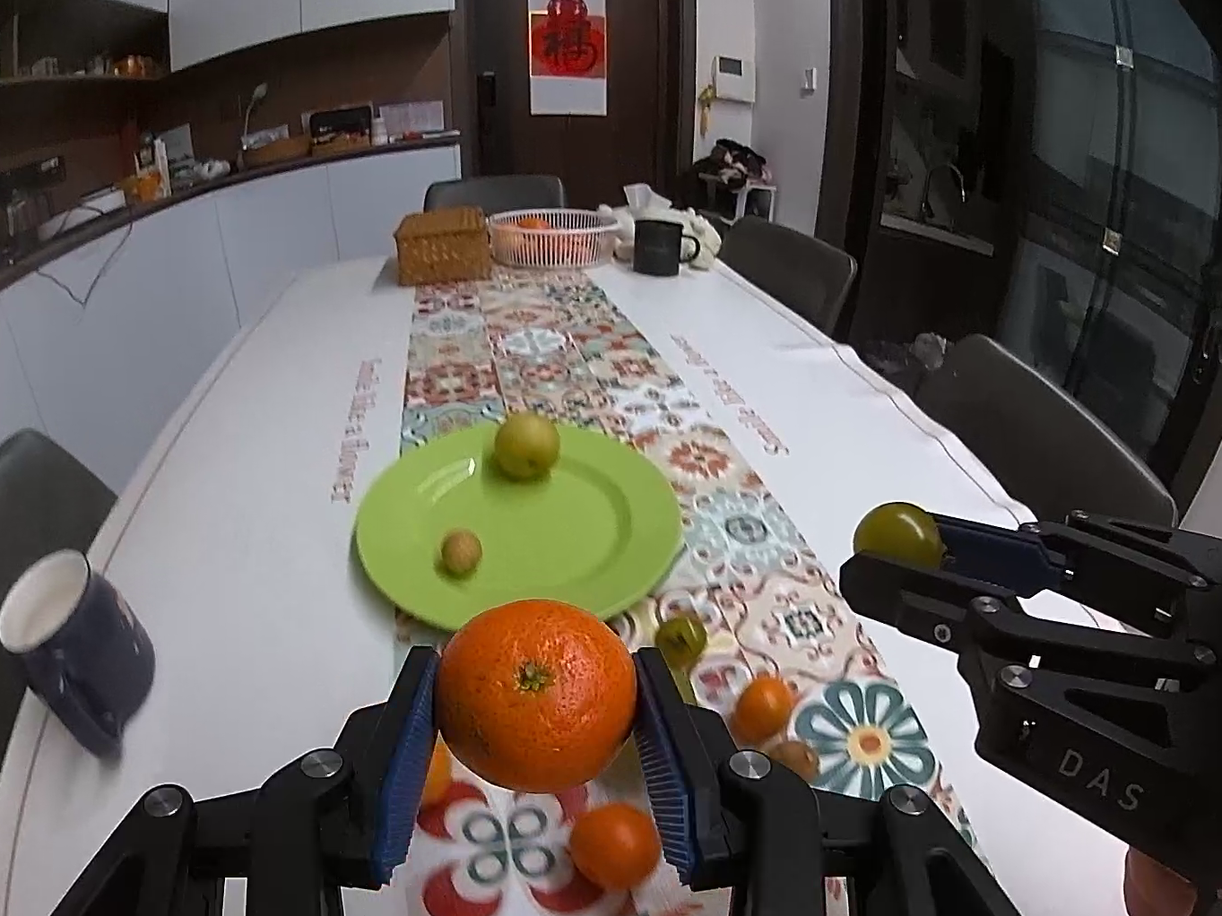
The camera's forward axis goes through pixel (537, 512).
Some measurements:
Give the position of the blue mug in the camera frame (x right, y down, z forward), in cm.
(-24.9, 5.3, 21.0)

